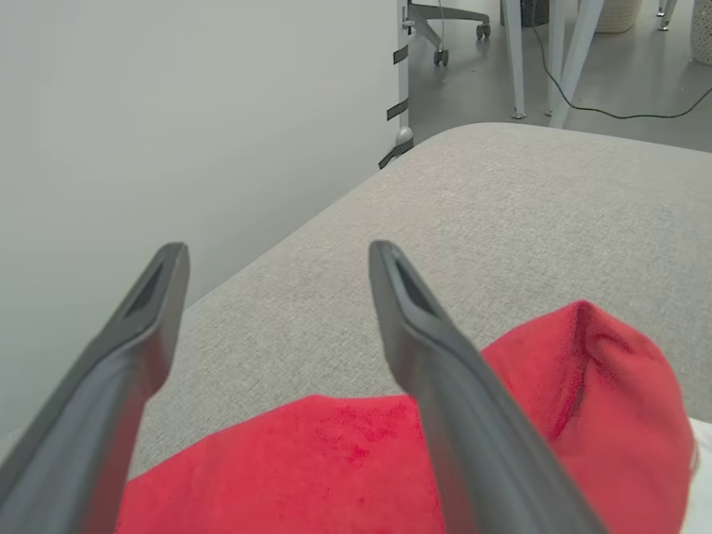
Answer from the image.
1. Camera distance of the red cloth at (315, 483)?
approx. 20.6cm
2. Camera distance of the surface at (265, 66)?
approx. 57.4cm
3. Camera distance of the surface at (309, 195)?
approx. 74.6cm
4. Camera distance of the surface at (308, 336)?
approx. 32.0cm
